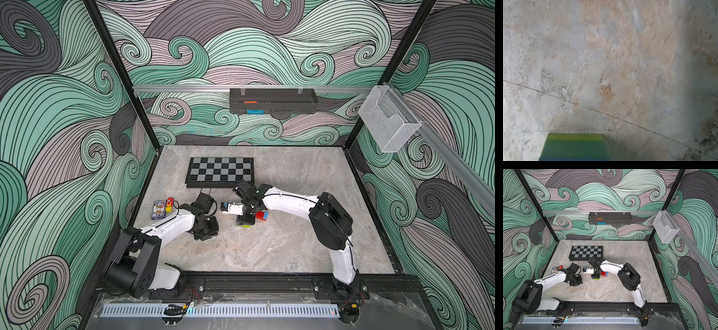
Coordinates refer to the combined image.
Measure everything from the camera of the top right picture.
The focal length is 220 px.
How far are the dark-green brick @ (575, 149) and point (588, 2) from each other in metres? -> approximately 0.070 m
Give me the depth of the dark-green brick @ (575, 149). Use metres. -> approximately 0.105 m
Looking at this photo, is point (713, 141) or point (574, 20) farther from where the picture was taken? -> point (713, 141)
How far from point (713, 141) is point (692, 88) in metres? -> approximately 0.031 m
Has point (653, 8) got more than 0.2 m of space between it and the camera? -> no
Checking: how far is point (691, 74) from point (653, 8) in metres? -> approximately 0.038 m
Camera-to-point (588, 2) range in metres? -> approximately 0.112 m
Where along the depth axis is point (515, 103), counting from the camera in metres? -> approximately 0.112 m
